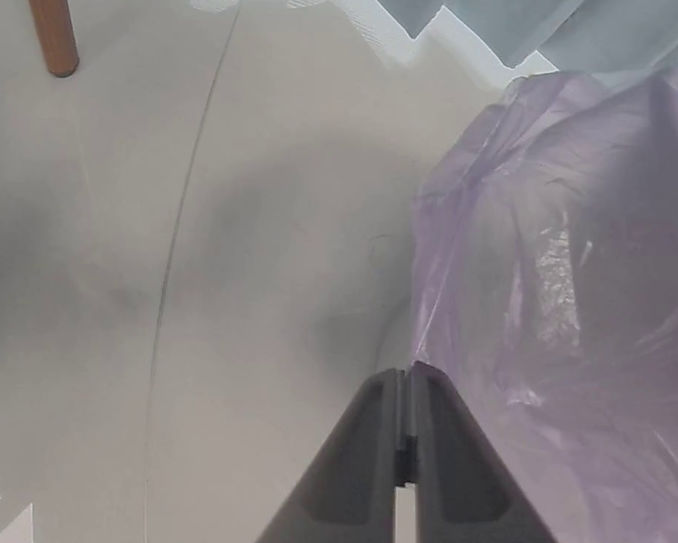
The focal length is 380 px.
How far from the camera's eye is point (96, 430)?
0.697 feet

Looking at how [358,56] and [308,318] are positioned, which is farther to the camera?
[358,56]

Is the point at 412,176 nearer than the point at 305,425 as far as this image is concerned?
No

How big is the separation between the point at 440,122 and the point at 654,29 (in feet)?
1.30

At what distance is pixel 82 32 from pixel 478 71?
486 mm

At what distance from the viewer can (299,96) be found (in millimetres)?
336

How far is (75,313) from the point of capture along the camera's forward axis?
0.23 m

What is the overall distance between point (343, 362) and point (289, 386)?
0.04m

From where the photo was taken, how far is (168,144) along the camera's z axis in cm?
27.7

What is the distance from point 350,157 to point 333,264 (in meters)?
0.10

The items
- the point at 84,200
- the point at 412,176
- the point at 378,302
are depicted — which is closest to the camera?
the point at 84,200

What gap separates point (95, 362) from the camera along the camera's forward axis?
0.22 metres

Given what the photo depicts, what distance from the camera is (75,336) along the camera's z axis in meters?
0.22

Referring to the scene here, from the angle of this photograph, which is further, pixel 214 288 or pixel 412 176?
pixel 412 176

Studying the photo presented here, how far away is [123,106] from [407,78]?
303 mm

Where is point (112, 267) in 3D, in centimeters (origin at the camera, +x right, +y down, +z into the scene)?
(-15.0, 0.3, 24.1)

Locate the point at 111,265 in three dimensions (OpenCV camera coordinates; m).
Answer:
(-0.151, 0.002, 0.241)

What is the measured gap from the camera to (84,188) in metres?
0.24

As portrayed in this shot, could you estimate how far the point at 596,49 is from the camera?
44.9cm

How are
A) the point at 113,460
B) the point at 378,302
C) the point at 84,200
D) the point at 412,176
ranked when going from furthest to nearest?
the point at 412,176 > the point at 378,302 > the point at 84,200 > the point at 113,460

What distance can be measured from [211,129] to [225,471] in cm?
24.6

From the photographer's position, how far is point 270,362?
262mm

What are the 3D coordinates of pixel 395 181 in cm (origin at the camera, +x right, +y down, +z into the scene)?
(5.3, -8.3, 34.7)
